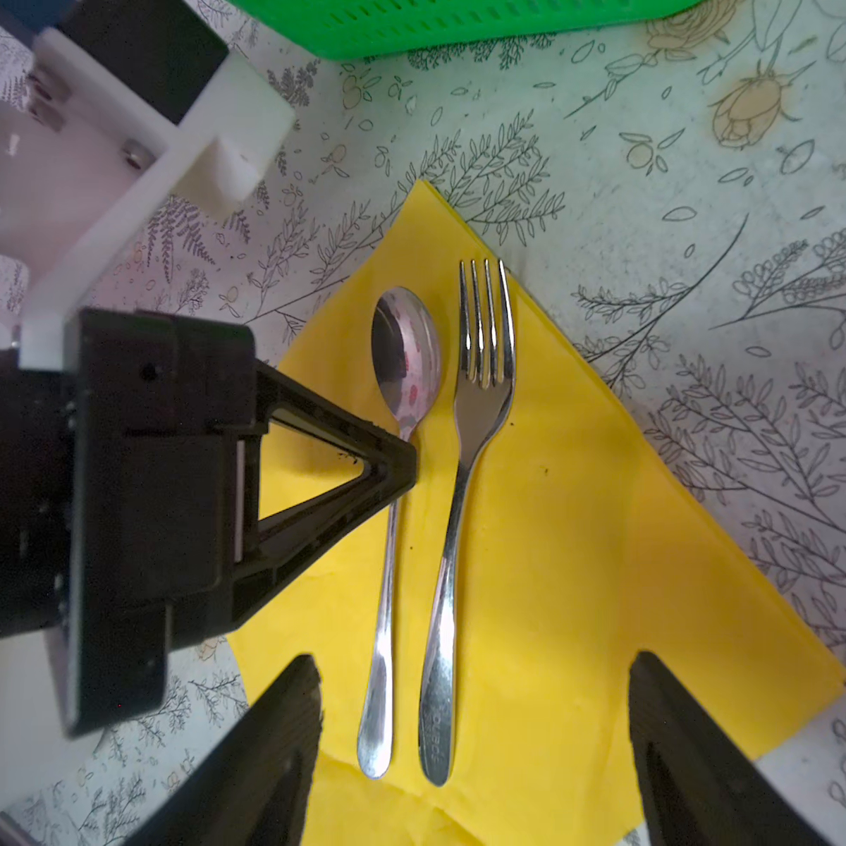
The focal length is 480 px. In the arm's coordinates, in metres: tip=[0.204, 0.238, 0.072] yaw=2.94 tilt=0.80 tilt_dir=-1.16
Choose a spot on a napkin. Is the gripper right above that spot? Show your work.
Napkin: at (602, 568)
Where the gripper would land: (564, 617)
Error right in the picture ≈ 0.012 m
Error up in the picture ≈ 0.015 m
Picture right, in the arm's axes = (cos(yaw), sin(yaw)) = (cos(2.94), sin(2.94)) = (-0.980, 0.200)
Picture up, in the arm's axes = (-sin(yaw), cos(yaw)) = (-0.200, -0.980)
Move = error right × picture right + error up × picture up = 0.012 × (-0.980, 0.200) + 0.015 × (-0.200, -0.980) = (-0.015, -0.012) m
Target = tip + move = (0.204, 0.238) + (-0.015, -0.012) = (0.189, 0.226) m
Length of the move = √((-0.015)² + (-0.012)²) = 0.019 m
Lined up (within 0.02 m)? 0.019 < 0.02, so yes
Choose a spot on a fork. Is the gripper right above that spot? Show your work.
Fork: at (484, 392)
Where the gripper would land: (564, 617)
Error right in the picture ≈ -0.026 m
Error up in the picture ≈ 0.067 m
Picture right, in the arm's axes = (cos(yaw), sin(yaw)) = (cos(2.94), sin(2.94)) = (-0.980, 0.200)
Picture up, in the arm's axes = (-sin(yaw), cos(yaw)) = (-0.200, -0.980)
Move = error right × picture right + error up × picture up = -0.026 × (-0.980, 0.200) + 0.067 × (-0.200, -0.980) = (0.012, -0.071) m
Target = tip + move = (0.204, 0.238) + (0.012, -0.071) = (0.216, 0.167) m
Length of the move = √(0.012² + (-0.071)²) = 0.072 m
Lined up (within 0.02 m)? 0.072 ≥ 0.02, so no
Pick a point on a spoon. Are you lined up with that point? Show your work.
Spoon: at (405, 345)
Where the gripper would land: (564, 617)
Error right in the picture ≈ -0.046 m
Error up in the picture ≈ 0.081 m
Picture right, in the arm's axes = (cos(yaw), sin(yaw)) = (cos(2.94), sin(2.94)) = (-0.980, 0.200)
Picture up, in the arm's axes = (-sin(yaw), cos(yaw)) = (-0.200, -0.980)
Move = error right × picture right + error up × picture up = -0.046 × (-0.980, 0.200) + 0.081 × (-0.200, -0.980) = (0.029, -0.089) m
Target = tip + move = (0.204, 0.238) + (0.029, -0.089) = (0.233, 0.149) m
Length of the move = √(0.029² + (-0.089)²) = 0.094 m
Lined up (within 0.02 m)? 0.094 ≥ 0.02, so no
